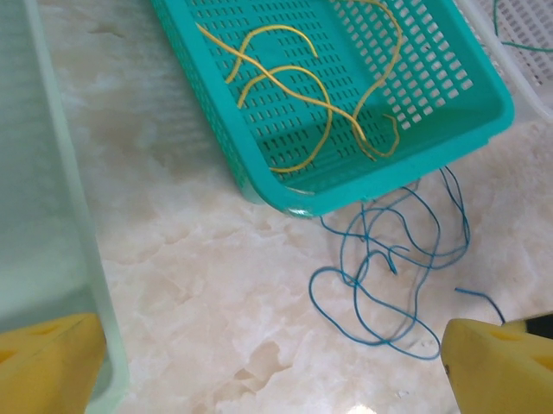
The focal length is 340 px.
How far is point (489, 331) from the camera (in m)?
0.081
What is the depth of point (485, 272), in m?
0.364
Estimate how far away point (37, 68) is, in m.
0.260
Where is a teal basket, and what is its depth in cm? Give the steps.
Pixel: (467, 121)
Endpoints: (202, 108), (513, 108)
Size in the image = 513 − 202 = 311 px
Physical size ≈ 26.3 cm
Distance = focal length × physical size / size in the image = 340 × 26.3 / 311 = 28.8 cm
